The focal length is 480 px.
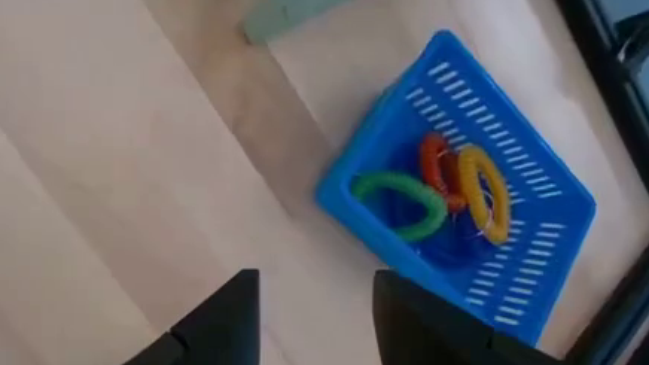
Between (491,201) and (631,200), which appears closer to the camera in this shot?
(491,201)

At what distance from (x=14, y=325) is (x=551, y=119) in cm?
38.1

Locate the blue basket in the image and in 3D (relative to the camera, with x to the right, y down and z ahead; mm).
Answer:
(518,264), at (121, 52, 313)

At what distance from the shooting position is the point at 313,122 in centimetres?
28.7

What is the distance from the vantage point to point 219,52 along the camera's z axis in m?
0.26

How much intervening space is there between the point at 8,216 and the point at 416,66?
20.9 centimetres

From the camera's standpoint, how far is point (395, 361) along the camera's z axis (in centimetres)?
9.2

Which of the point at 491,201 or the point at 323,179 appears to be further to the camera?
the point at 491,201

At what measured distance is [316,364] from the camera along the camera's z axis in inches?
10.64

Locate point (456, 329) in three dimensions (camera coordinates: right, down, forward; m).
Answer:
(0.020, 0.023, 0.076)

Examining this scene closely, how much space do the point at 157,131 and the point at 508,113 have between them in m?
0.20

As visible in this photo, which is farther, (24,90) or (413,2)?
(413,2)

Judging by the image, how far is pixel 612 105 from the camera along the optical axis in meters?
0.42

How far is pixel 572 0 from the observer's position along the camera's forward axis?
0.40m

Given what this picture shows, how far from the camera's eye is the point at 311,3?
0.29 metres

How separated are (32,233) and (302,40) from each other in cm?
18.0

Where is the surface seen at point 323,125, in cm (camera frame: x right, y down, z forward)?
(-0.1, -3.3, 29.0)

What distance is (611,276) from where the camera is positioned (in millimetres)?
405
